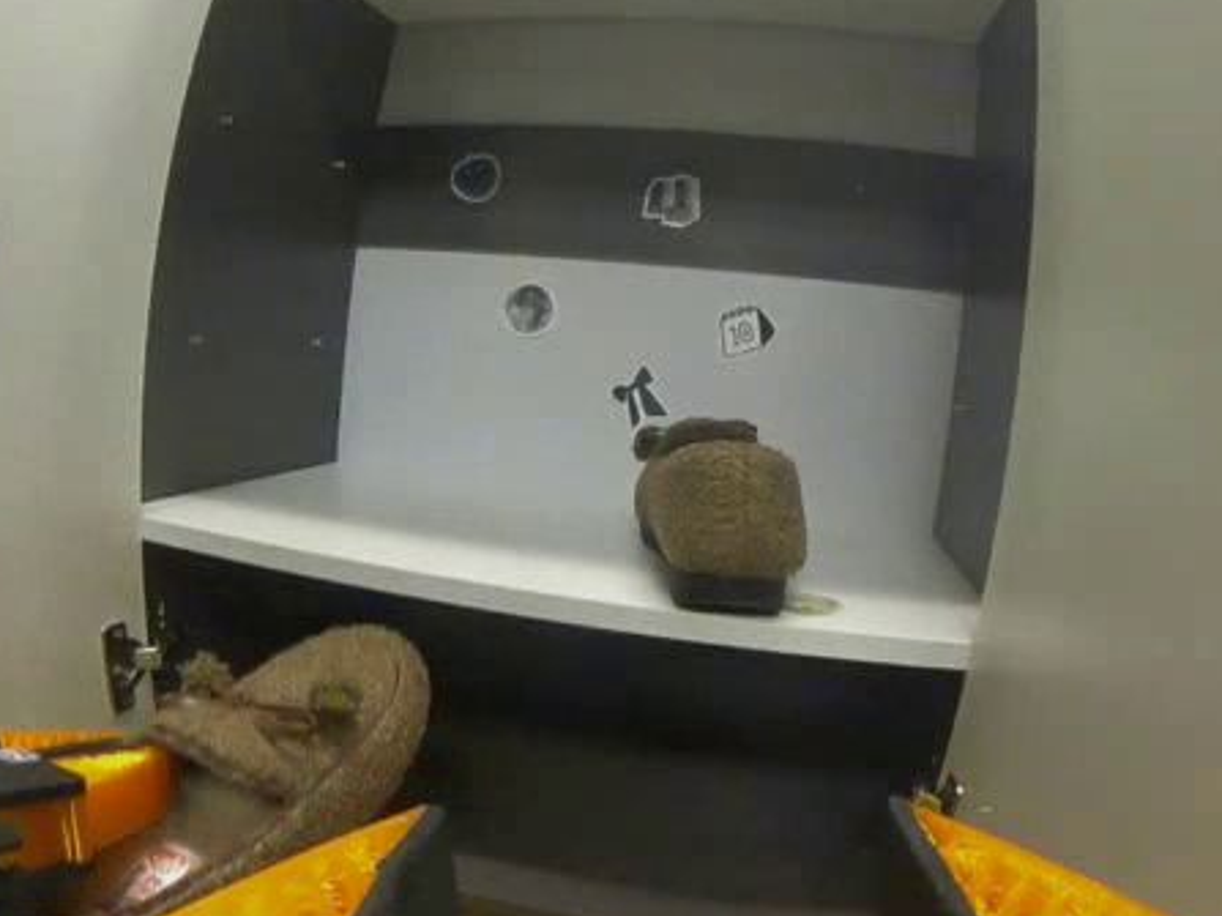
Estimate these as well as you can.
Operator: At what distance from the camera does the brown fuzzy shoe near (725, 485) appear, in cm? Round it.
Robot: 40 centimetres.
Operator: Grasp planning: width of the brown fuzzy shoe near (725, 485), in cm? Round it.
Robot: 8 centimetres.
